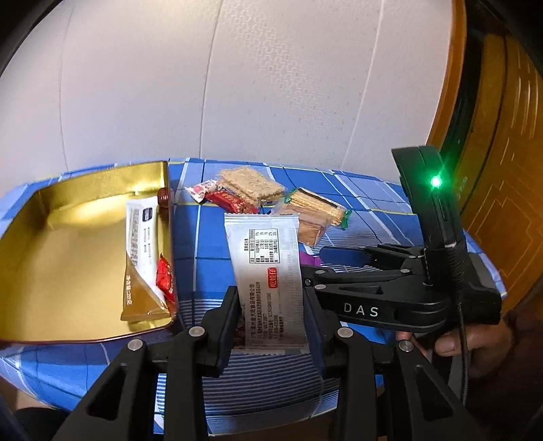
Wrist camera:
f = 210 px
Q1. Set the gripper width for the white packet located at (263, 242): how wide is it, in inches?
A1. Approx. 1.5 in.

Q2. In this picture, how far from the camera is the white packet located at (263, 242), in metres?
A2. Approx. 0.128 m.

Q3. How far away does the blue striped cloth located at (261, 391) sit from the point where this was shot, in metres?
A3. Approx. 0.124 m.

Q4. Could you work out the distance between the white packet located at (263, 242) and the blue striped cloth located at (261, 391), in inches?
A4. Approx. 4.4 in.

